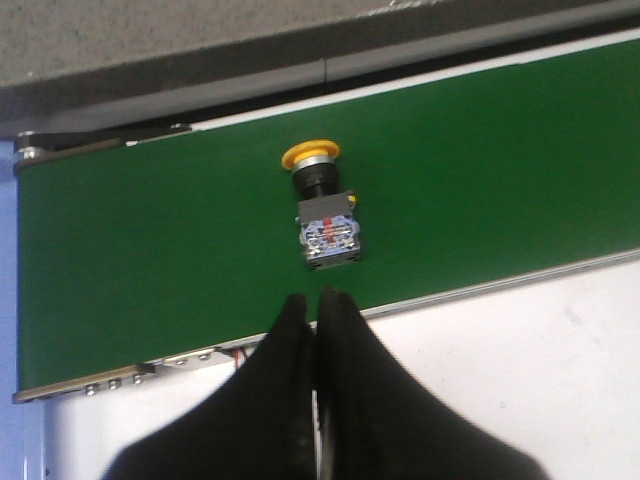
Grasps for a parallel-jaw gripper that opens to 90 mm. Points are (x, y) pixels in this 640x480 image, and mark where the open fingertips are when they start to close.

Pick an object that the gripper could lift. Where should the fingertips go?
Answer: [[281, 214], [367, 194]]

